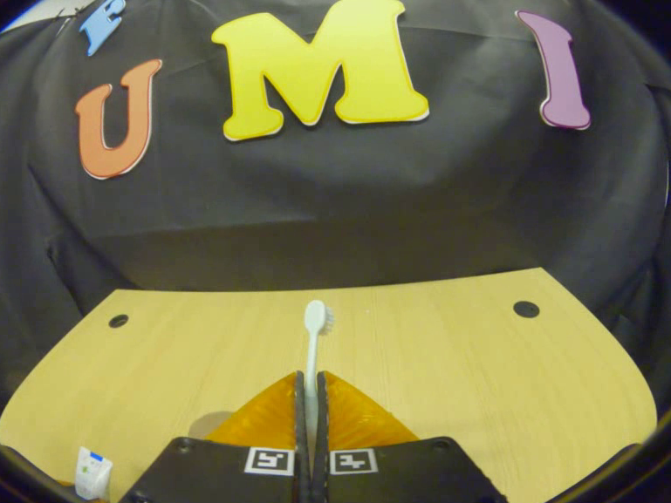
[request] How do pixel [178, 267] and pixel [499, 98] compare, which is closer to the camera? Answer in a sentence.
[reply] It looks like pixel [499, 98] is nearer.
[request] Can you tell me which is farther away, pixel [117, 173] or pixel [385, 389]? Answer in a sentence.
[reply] My answer is pixel [117, 173].
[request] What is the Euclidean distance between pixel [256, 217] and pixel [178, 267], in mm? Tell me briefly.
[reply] Around 234 millimetres, point to point.
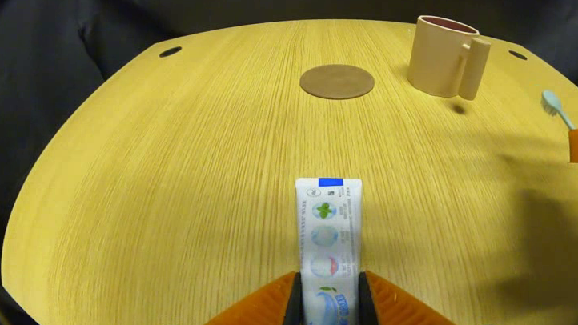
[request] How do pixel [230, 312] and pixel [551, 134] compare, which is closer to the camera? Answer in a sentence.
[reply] It looks like pixel [230, 312] is nearer.
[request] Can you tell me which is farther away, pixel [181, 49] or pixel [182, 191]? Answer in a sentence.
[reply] My answer is pixel [181, 49].
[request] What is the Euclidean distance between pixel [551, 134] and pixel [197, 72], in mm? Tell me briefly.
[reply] Around 491 millimetres, point to point.
